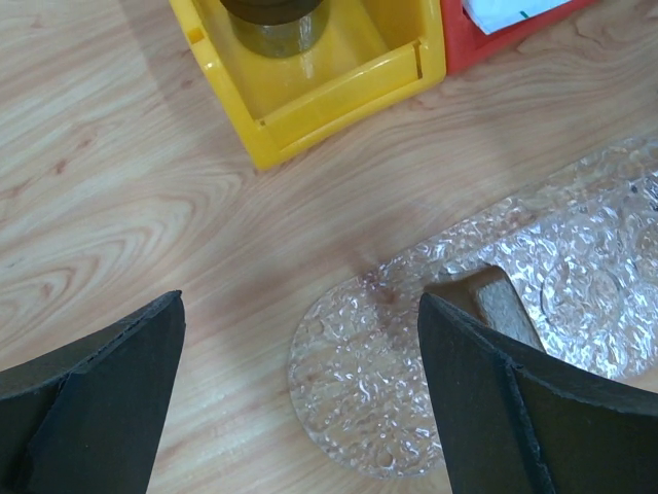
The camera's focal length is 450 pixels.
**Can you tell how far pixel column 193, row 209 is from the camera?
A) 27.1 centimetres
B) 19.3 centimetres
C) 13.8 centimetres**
A

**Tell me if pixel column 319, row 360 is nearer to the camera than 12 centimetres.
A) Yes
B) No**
B

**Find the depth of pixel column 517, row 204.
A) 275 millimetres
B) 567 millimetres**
A

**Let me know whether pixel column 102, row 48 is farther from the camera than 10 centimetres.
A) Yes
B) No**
A

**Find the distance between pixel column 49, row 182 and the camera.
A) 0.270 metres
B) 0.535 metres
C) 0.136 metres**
A

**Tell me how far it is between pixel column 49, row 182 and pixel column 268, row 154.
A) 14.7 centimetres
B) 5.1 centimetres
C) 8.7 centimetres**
A

